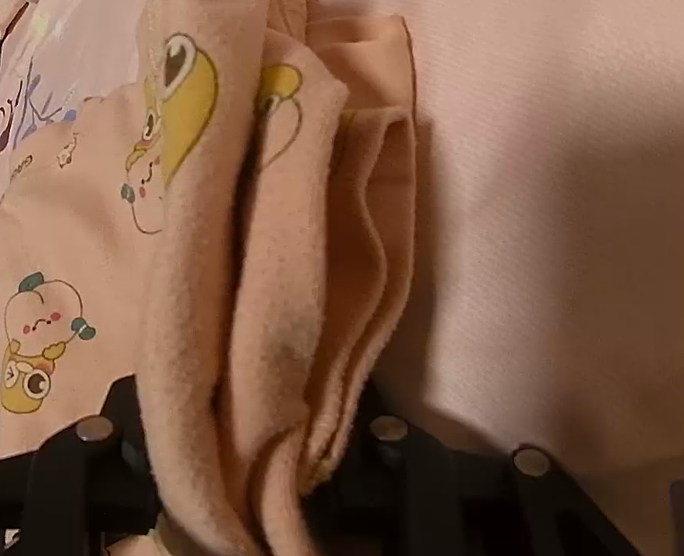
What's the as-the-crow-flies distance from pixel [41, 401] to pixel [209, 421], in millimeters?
99 mm

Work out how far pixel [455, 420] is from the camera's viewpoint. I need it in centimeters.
9.1 cm

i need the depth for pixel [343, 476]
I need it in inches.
3.1 in

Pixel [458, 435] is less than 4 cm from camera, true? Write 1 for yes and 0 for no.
0

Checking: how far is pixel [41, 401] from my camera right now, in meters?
0.132 m

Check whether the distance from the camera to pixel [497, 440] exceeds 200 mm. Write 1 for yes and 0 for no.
0

